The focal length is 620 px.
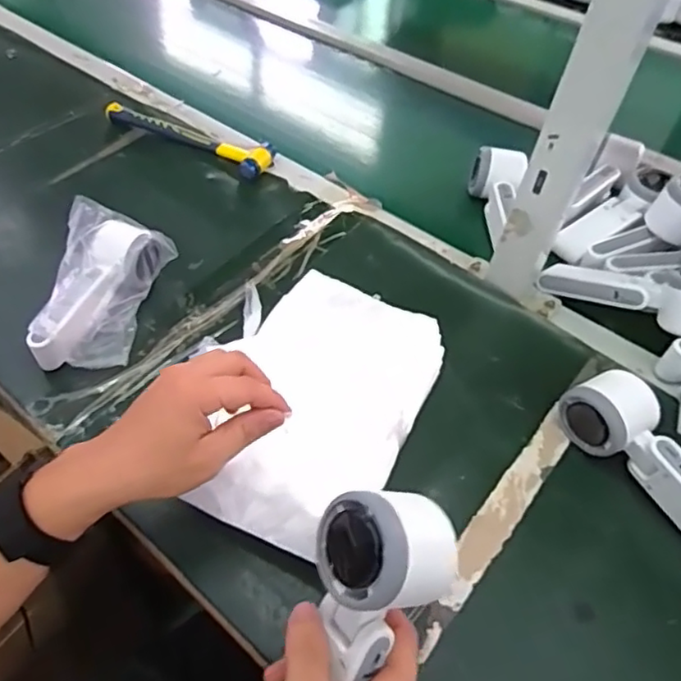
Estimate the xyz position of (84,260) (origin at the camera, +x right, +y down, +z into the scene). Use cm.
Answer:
(-24.5, -7.7, 56.0)

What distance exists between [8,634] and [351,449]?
1.650 feet

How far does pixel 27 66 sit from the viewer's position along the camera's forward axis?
0.869m

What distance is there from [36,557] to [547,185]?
19.10 inches

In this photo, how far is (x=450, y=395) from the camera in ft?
1.860

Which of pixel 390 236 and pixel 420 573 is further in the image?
pixel 390 236

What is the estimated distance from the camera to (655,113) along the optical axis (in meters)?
1.097

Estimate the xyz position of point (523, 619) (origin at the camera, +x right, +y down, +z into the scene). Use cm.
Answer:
(12.7, 19.6, 46.0)

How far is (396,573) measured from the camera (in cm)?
31.1

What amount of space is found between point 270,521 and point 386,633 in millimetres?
135

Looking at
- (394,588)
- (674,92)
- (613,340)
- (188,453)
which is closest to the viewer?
(394,588)

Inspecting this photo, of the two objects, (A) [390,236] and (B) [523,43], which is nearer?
(A) [390,236]

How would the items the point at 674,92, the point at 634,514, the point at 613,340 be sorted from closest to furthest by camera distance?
1. the point at 634,514
2. the point at 613,340
3. the point at 674,92

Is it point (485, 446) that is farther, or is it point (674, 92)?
point (674, 92)

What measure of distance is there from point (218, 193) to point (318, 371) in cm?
31.4

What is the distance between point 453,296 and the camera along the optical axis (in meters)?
0.623

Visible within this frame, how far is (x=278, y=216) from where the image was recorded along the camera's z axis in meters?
0.706

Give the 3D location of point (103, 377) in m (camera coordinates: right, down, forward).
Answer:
(-0.217, 0.033, 0.542)

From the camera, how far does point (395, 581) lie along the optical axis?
1.017ft

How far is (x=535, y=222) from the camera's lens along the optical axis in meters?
0.574

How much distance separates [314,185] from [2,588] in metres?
0.539

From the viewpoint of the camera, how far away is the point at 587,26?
0.451 m

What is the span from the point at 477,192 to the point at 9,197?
0.562m
